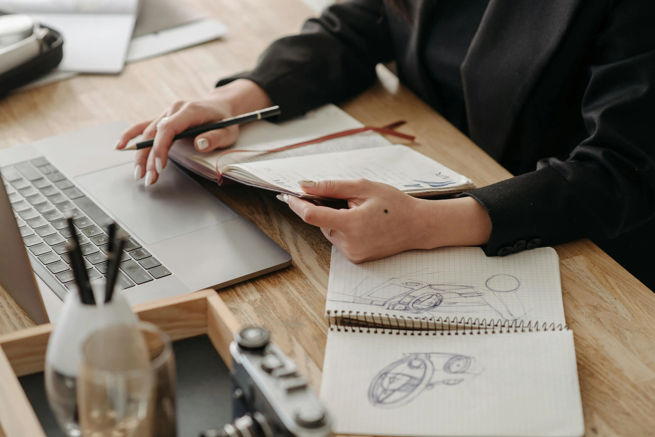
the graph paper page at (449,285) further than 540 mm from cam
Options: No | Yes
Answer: Yes
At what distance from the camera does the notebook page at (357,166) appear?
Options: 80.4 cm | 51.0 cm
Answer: 80.4 cm
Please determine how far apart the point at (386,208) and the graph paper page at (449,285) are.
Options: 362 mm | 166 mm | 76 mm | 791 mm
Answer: 76 mm
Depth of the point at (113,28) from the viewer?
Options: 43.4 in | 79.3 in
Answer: 43.4 in
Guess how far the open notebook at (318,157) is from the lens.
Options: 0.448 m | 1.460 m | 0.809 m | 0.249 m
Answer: 0.809 m
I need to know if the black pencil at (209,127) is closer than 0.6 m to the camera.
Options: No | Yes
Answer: No
